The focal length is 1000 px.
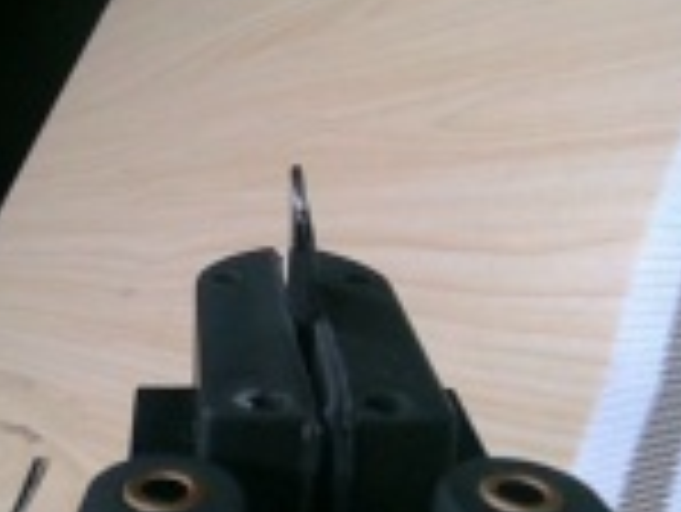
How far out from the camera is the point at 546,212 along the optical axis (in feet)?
1.036

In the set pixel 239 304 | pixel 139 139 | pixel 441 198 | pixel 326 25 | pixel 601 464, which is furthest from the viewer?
pixel 139 139

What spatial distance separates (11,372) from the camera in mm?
521

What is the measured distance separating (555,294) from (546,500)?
0.228 meters

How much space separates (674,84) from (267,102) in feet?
0.695

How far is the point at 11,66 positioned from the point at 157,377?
969 mm

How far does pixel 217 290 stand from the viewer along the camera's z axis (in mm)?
112

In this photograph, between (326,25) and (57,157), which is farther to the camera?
(57,157)

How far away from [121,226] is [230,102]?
8.9cm

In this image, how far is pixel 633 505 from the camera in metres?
0.249

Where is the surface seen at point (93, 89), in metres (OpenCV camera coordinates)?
(-0.166, -0.112, 0.651)

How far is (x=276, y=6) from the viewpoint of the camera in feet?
1.696

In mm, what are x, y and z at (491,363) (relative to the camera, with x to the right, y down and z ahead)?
(42, 31, 300)

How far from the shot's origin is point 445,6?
1.341 ft

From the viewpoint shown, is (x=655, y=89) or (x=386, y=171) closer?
(x=655, y=89)

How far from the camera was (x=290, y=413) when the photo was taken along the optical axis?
8.1 centimetres

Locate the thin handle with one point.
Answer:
(299,212)

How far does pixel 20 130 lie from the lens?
1.279 m
